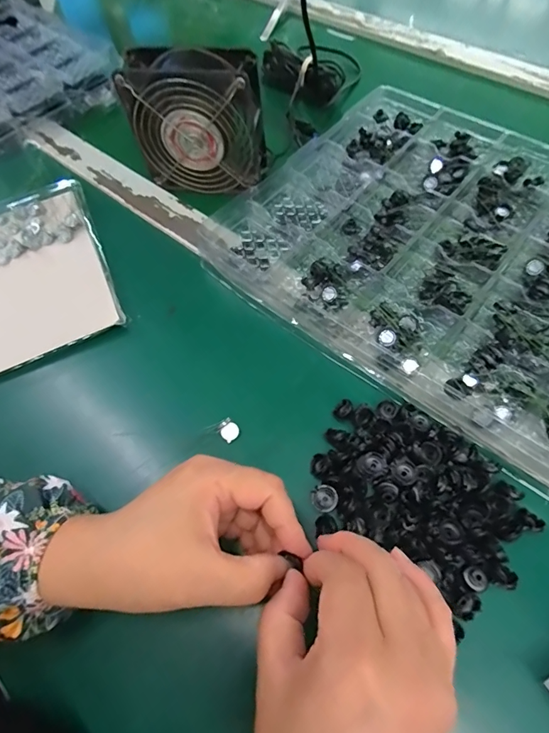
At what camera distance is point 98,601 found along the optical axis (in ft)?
0.630

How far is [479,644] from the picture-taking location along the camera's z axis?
23.9cm

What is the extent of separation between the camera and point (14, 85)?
0.512m

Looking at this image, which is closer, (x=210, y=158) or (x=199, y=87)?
(x=199, y=87)

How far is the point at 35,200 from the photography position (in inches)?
16.54

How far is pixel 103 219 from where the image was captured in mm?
407

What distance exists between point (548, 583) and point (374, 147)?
1.327ft

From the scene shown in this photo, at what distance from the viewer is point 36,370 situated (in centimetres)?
34.3

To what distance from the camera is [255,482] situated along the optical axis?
0.206 m

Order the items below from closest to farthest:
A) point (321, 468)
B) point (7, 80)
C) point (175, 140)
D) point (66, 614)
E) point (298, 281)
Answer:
point (66, 614), point (321, 468), point (298, 281), point (175, 140), point (7, 80)

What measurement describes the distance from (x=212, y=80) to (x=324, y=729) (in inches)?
16.69

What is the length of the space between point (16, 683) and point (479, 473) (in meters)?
0.303

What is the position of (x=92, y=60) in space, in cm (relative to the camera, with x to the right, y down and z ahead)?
(-23.6, -39.4, 52.7)

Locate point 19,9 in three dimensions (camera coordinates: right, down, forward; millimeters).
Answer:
(-367, -514, 587)

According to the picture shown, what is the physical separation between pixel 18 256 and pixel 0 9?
0.513 meters

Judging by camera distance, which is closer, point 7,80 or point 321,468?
point 321,468

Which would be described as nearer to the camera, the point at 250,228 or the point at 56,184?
the point at 250,228

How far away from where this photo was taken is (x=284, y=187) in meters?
0.398

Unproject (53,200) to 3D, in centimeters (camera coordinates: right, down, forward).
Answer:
(-22.8, -17.0, 42.0)

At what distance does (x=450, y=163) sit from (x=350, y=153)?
101 mm

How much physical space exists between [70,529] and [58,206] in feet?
1.118

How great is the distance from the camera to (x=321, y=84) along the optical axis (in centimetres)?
51.8

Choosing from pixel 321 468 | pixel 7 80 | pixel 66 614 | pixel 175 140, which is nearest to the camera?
pixel 66 614
